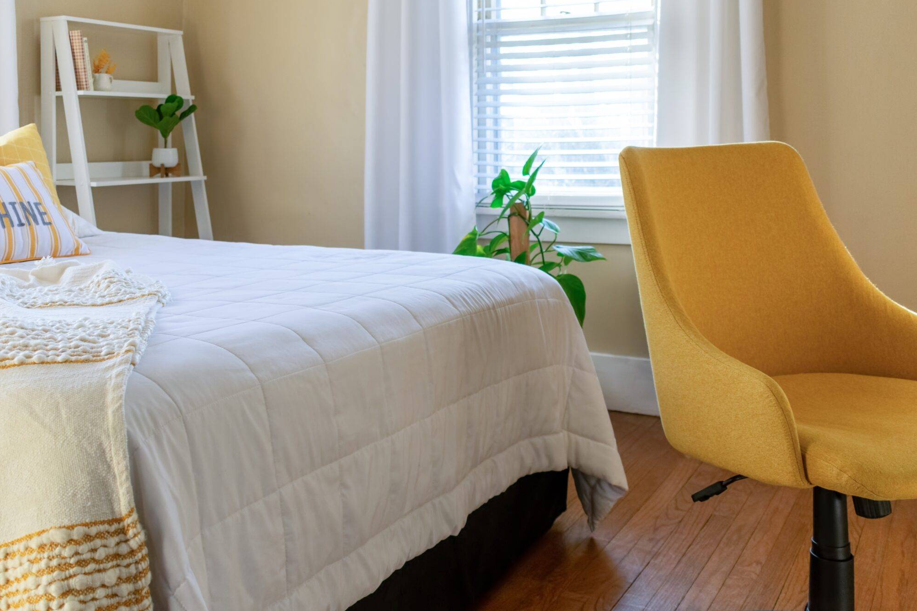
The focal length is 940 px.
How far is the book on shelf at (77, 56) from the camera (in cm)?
347.7
